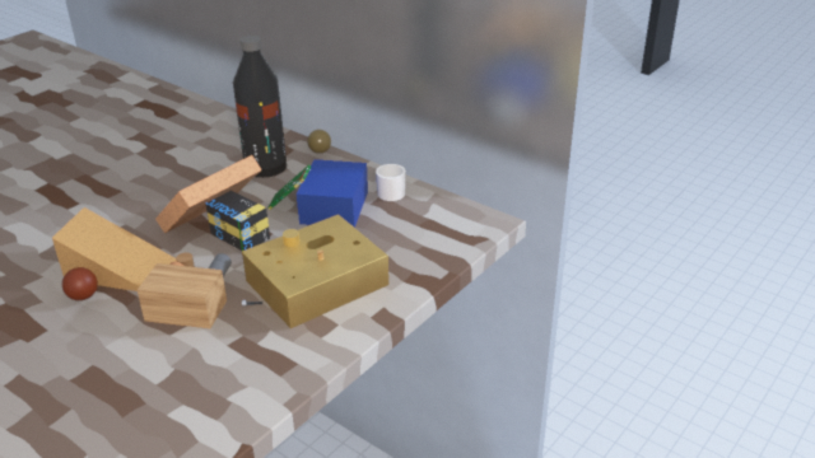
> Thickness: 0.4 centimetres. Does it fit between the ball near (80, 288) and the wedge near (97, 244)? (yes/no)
yes
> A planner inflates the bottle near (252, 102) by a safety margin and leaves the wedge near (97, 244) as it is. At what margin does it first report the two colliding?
23.3 centimetres
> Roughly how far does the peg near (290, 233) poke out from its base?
1.4 centimetres
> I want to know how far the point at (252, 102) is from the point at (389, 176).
23.1 centimetres
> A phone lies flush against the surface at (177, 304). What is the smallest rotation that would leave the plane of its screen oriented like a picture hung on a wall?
0 deg
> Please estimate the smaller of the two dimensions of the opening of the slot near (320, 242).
2.0 centimetres
